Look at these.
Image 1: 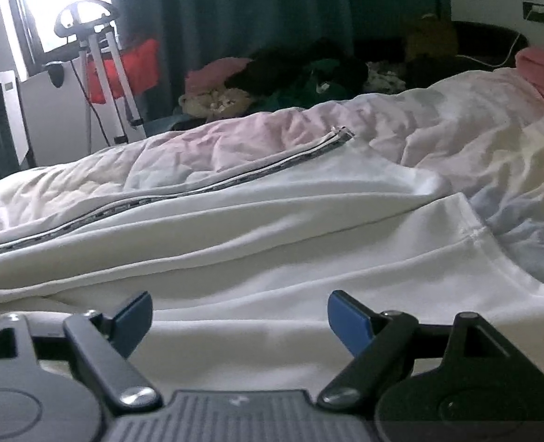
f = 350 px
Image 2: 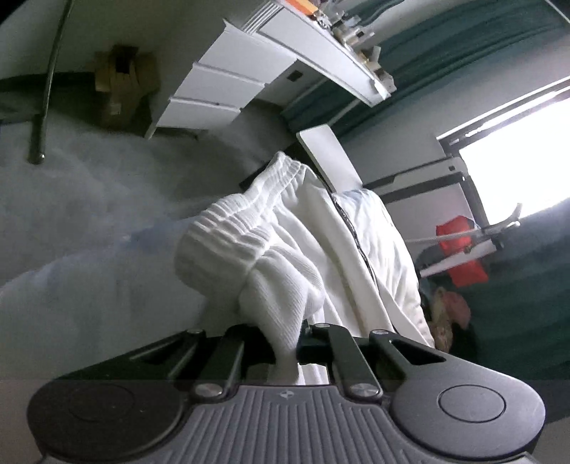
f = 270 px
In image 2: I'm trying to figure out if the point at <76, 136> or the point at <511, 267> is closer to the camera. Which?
point at <76, 136>
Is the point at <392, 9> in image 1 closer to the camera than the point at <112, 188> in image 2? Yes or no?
No
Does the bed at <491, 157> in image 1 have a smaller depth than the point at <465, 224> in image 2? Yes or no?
Yes
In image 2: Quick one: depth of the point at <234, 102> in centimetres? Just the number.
104.2
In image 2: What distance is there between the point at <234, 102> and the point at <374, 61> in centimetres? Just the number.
92.0
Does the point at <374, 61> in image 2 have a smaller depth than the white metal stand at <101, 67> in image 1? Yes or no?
No
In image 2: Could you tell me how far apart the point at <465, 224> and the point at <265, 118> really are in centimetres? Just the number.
143.7
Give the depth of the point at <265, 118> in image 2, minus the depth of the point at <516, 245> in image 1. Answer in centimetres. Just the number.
141.0
